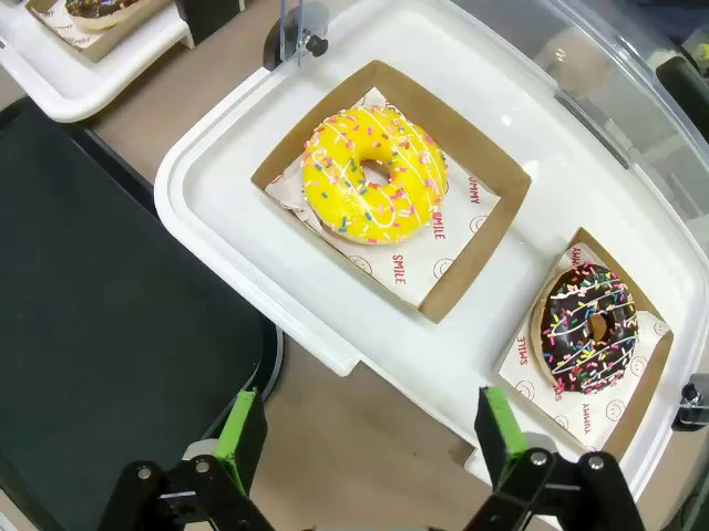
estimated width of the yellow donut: 3.2 inches
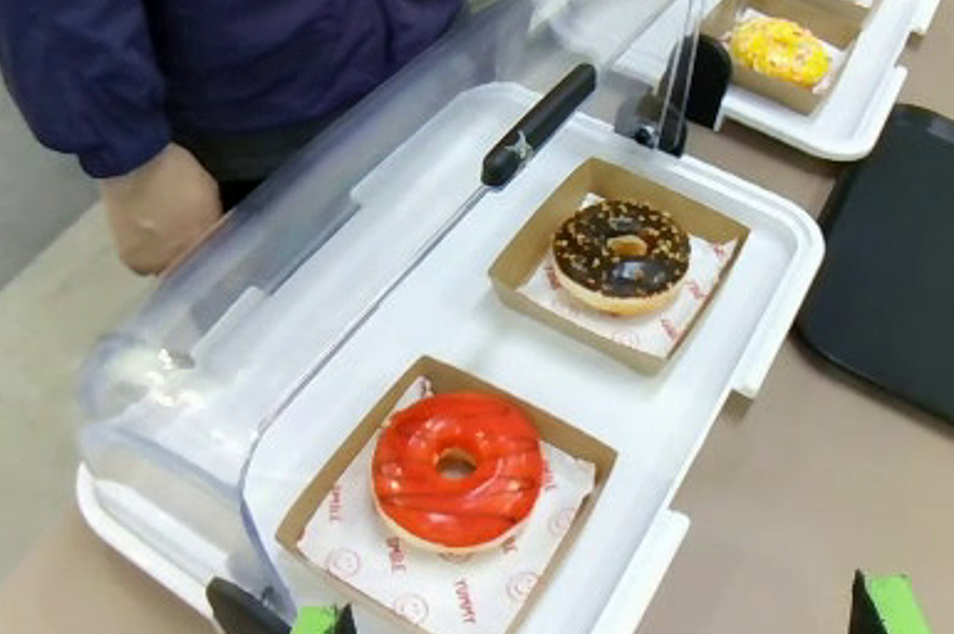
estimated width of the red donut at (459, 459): 3.5 inches
